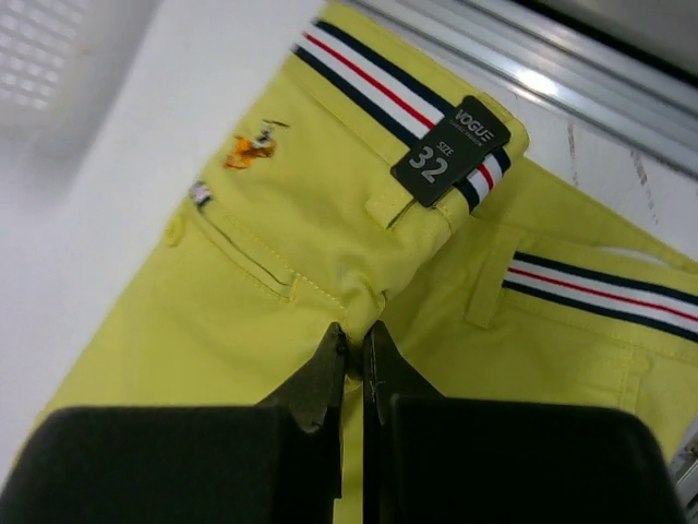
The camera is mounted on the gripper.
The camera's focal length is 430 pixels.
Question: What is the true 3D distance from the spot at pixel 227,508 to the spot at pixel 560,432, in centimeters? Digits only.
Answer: 2.3

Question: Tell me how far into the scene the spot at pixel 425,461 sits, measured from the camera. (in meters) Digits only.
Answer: 0.028

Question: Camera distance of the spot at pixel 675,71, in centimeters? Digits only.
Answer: 20.8

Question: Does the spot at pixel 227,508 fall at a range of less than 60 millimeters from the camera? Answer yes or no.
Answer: yes

